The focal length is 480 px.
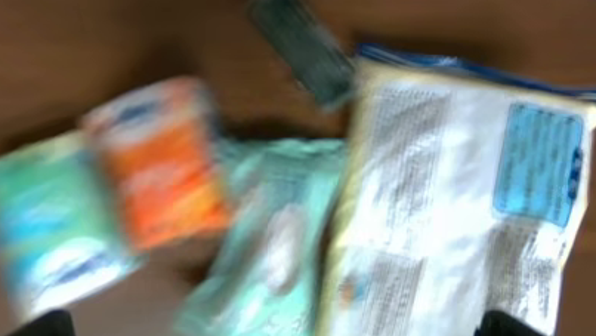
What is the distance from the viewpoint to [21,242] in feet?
0.681

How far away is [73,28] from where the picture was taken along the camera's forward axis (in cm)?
24.7

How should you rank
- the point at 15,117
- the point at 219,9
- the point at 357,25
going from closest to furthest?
the point at 15,117
the point at 219,9
the point at 357,25

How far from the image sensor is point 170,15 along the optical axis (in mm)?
262

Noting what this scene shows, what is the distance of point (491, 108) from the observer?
245 mm

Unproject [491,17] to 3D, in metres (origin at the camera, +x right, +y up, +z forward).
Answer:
(0.129, 0.101, 0.328)

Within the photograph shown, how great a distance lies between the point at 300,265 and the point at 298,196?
0.115 feet

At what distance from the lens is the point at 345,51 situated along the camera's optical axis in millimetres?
294

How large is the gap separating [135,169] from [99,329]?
0.091 meters

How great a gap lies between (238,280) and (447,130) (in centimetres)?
13.0

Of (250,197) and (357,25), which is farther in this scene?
(357,25)

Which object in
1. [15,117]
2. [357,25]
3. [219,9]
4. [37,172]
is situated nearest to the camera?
[37,172]

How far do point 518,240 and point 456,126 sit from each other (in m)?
0.063

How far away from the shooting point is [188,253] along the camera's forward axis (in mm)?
260

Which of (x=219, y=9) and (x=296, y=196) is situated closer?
(x=296, y=196)

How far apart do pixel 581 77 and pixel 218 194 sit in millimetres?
277

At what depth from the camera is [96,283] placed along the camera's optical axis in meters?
0.218

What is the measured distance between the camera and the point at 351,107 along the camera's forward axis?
11.49 inches

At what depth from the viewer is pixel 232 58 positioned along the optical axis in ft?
0.892

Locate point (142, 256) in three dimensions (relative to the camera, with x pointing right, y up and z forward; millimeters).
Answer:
(-83, -47, 252)

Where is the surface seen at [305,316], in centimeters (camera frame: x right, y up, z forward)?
(0.3, -7.6, 24.8)

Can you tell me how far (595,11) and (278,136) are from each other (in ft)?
0.843

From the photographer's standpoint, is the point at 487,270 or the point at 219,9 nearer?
the point at 487,270
